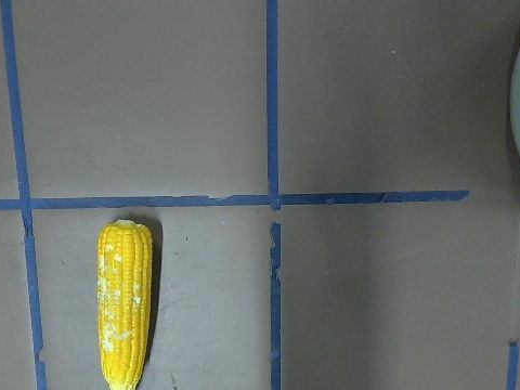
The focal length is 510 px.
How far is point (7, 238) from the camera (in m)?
0.481
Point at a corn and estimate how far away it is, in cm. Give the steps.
Position in the image: (126, 249)
Opposite edges: (98, 314), (148, 314)
Size in the image = 148 − 98 = 50 px
True size ≈ 4.5 cm
Distance = focal length × true size ÷ size in the image = 510 × 4.5 ÷ 50 = 45.9 cm
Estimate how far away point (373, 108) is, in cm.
45.4
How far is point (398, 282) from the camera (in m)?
0.488
